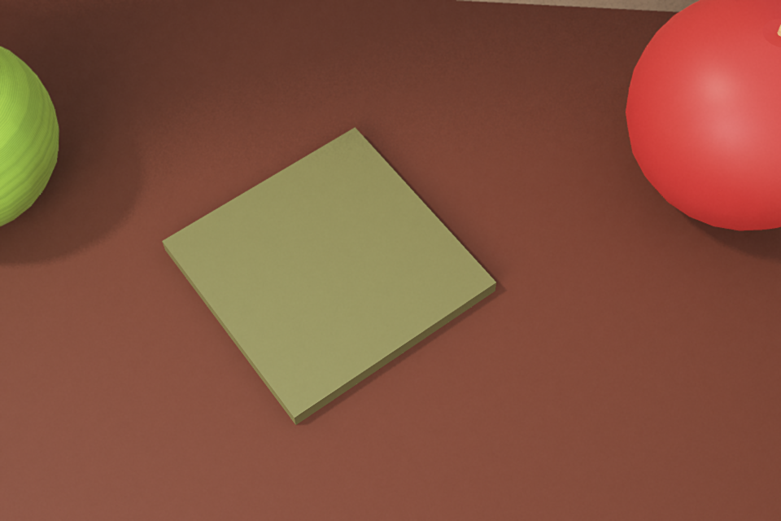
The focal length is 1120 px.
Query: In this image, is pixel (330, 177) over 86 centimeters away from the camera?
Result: no
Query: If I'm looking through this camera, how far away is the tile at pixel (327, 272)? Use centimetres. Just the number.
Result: 36.0
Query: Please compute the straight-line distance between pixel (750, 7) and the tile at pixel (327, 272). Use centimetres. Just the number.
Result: 15.2
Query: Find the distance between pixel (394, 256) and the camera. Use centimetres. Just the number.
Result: 36.3
